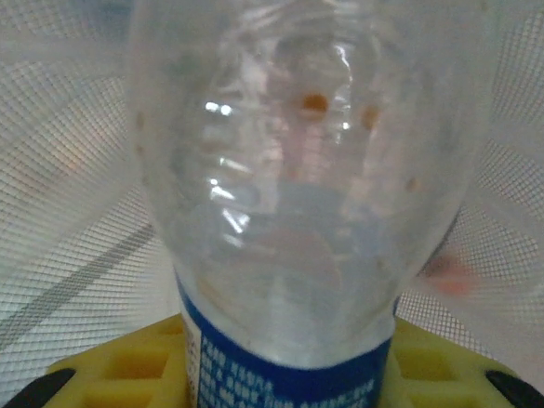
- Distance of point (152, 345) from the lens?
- 2.9 in
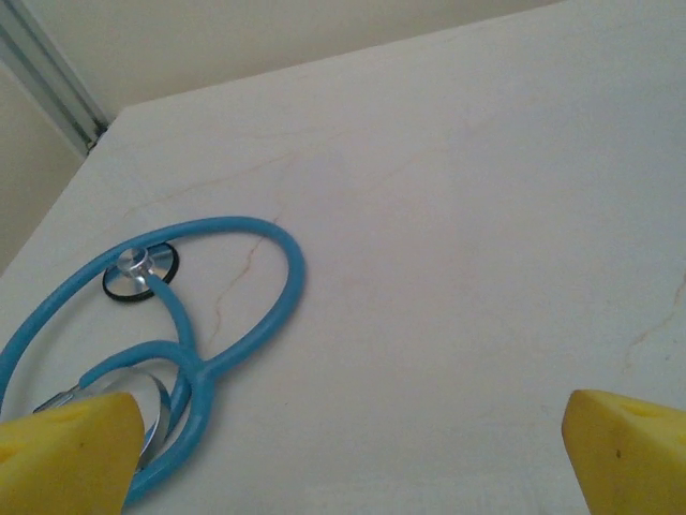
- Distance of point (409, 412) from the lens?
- 6.4 in
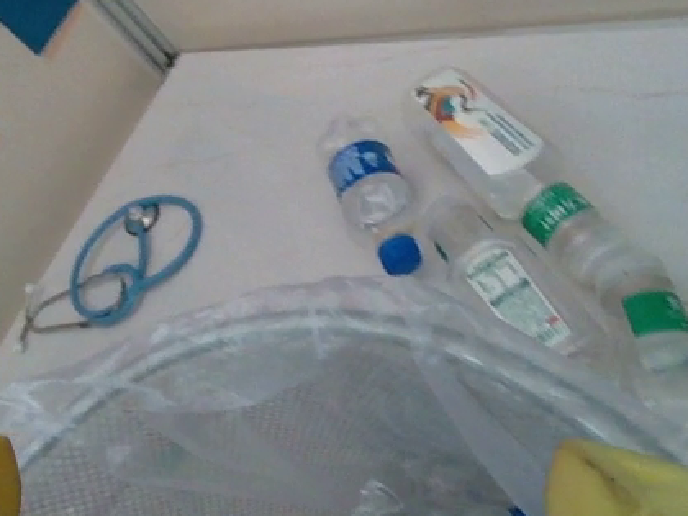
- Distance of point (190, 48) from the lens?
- 34.7 in
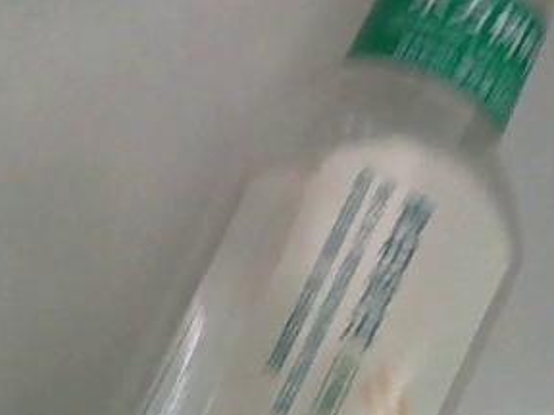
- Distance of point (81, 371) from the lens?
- 7.2 in
